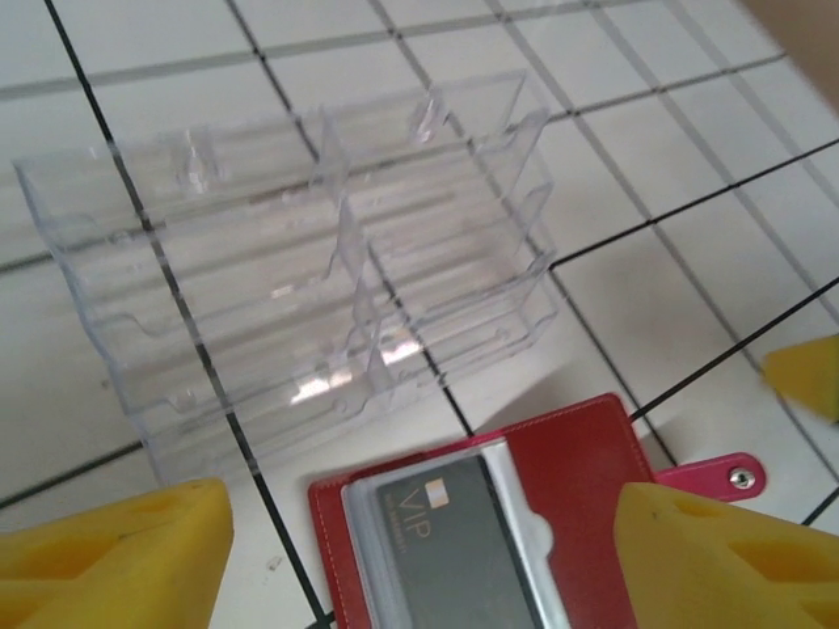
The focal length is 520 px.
After the gripper moves 5.2 centimetres in its pointing direction, are the fingertips short of the point level with the red cover @ <578, 452>? Write 1 for yes and 0 for no. Answer: 1
which way to slide the red cover @ <578, 452> so it lines up with the gripper, left or right in the photo? Answer: Left.
To drag the dark credit card across to the red cover @ <578, 452>, does it go up or down in the image? Answer: Up.
Moving the gripper 12 centimetres ahead, are its fingertips carried past the dark credit card? Write 1 for yes and 0 for no. Answer: 1
